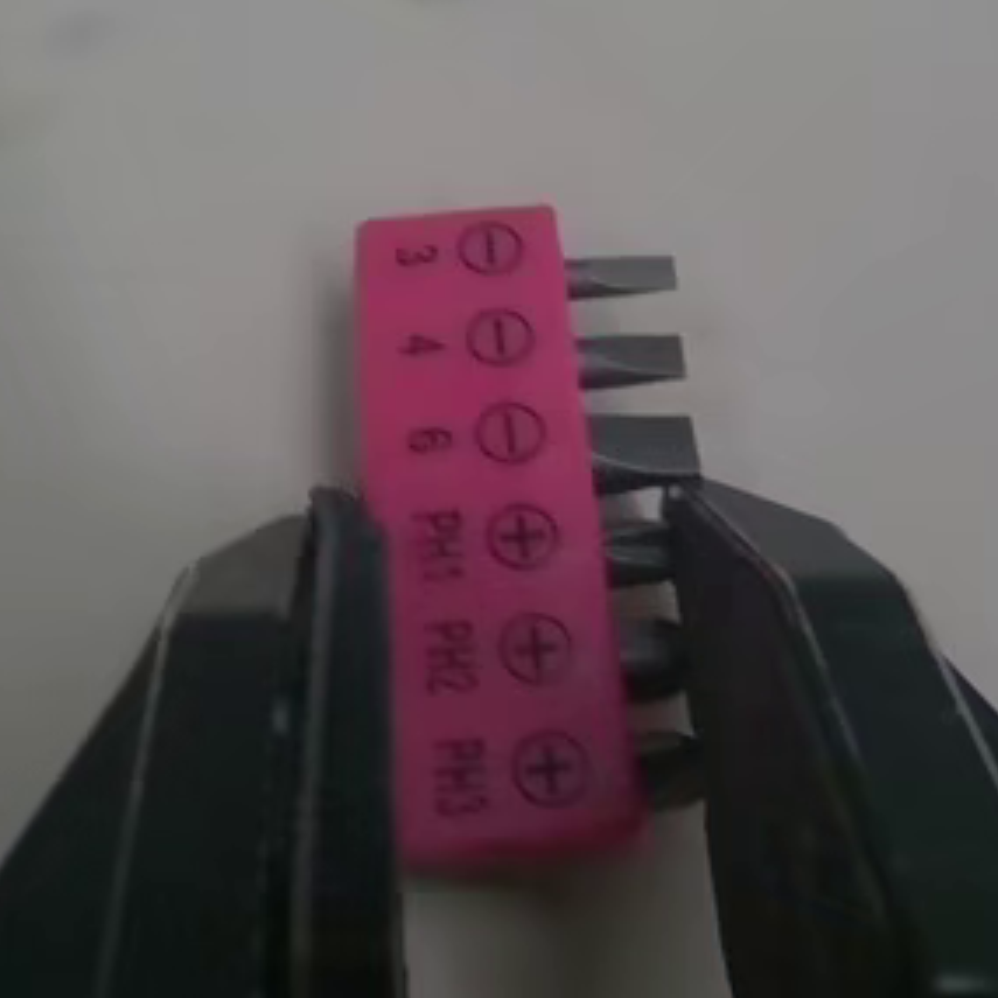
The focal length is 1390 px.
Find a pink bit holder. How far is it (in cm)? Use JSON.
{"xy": [481, 369], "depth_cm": 10.2}
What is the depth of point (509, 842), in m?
0.09
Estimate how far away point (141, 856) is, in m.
0.06
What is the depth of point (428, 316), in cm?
10.4
